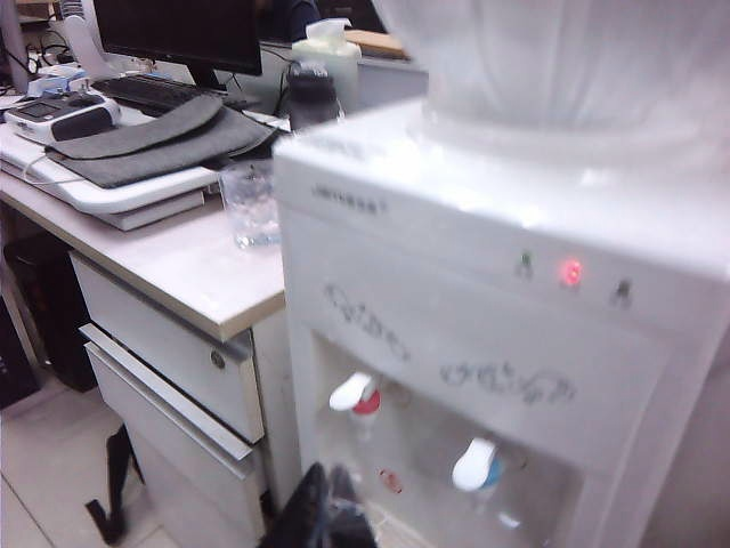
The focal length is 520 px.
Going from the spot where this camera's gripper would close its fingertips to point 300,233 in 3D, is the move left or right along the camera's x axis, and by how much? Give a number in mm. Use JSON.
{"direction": "left", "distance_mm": 45}

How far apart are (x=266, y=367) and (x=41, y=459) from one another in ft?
3.601

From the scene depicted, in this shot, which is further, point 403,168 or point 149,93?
point 149,93

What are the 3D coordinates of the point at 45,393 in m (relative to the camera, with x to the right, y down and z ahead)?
(-0.966, 0.357, 1.541)

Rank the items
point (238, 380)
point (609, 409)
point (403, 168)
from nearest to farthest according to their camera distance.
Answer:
1. point (609, 409)
2. point (403, 168)
3. point (238, 380)

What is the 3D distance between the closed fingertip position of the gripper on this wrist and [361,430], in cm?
33.9

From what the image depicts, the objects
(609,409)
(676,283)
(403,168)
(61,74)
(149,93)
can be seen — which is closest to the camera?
(676,283)

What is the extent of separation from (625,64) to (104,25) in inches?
50.95

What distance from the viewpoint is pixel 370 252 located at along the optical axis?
1.146ft

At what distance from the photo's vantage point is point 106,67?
1415 mm

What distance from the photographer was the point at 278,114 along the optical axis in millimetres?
1125

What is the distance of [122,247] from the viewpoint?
0.691 m

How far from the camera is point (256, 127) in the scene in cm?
87.6

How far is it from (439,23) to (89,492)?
1377mm

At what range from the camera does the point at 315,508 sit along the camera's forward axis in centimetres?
8.6

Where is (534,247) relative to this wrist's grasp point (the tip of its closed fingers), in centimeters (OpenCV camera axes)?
(9.3, -5.0, 17.3)

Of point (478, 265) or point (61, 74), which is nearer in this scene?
point (478, 265)

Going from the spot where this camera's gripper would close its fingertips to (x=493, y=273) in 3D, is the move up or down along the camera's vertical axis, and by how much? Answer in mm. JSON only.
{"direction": "up", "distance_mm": 37}

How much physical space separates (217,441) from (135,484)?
77.3 centimetres

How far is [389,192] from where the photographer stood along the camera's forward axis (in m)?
0.320

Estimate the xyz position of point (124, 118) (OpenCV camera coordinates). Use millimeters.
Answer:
(-497, -310, 1050)

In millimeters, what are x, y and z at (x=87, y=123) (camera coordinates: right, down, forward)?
(-495, -258, 907)

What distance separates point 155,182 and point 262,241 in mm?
181

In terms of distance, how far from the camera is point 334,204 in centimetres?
35.5

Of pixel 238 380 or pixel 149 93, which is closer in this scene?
pixel 238 380

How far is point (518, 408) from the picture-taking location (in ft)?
1.028

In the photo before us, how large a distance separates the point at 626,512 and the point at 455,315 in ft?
0.480
